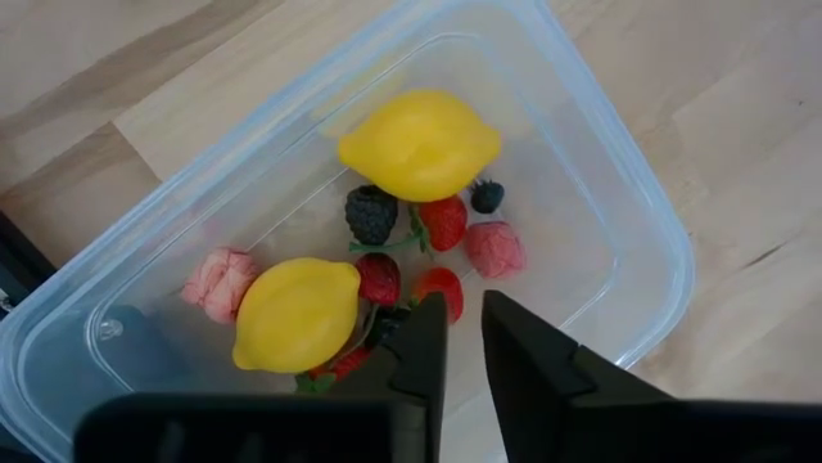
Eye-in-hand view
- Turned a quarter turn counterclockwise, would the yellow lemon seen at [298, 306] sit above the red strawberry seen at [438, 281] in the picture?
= no
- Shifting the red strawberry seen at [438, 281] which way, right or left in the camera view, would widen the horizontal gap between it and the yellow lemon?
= right
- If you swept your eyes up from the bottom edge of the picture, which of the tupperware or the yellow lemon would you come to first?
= the yellow lemon
